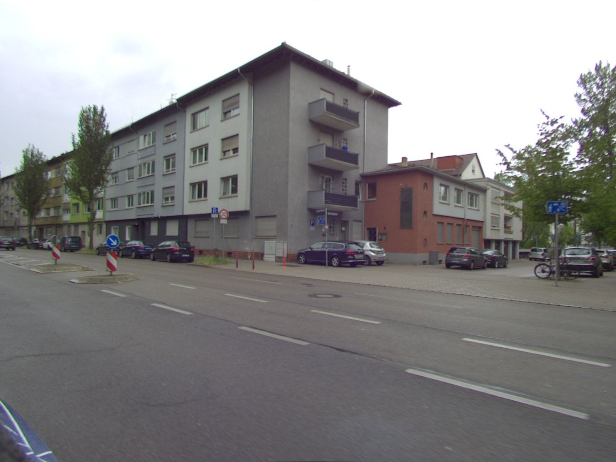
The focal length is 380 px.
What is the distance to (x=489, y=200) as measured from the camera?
3755cm

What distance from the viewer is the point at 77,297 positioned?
365 inches

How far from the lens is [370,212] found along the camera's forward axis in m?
29.6

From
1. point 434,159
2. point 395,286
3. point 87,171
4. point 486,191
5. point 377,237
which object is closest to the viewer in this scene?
point 395,286

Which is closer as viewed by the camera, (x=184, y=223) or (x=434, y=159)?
(x=184, y=223)

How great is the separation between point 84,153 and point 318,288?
3687cm

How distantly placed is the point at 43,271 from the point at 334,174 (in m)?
18.2

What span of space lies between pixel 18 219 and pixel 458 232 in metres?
78.5

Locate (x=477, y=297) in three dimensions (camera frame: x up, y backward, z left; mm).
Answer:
(-1845, -10792, -4809)

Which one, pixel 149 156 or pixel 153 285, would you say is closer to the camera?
pixel 153 285

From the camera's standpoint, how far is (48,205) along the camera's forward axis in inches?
2428

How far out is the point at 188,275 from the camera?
1504 cm

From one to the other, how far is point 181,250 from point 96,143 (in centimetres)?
2212

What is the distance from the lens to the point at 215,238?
30546 mm

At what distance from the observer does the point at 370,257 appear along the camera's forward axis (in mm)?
23162

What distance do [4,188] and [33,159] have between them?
1323 inches

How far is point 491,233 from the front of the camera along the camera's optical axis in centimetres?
3814

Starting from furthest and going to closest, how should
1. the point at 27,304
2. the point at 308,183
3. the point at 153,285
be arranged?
the point at 308,183 → the point at 153,285 → the point at 27,304

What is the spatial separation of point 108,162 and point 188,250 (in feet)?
64.4

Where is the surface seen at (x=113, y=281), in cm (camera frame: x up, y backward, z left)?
(-155, -1227, 612)

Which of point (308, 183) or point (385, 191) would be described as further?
point (385, 191)

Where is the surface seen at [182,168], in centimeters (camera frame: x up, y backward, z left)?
(530, -3402, 1100)

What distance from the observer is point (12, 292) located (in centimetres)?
1022
